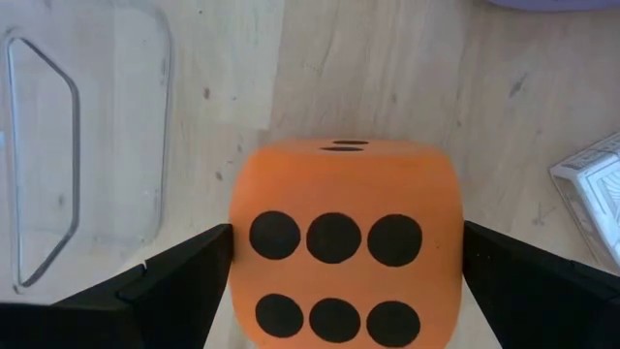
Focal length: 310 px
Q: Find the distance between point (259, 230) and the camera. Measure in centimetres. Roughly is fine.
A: 10 centimeters or so.
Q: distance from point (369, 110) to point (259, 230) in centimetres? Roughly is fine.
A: roughly 9 centimeters
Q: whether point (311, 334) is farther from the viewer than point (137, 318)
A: Yes.
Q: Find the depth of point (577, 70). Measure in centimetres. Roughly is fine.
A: About 15 centimeters.
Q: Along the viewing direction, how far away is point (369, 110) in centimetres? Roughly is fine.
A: Approximately 16 centimeters.
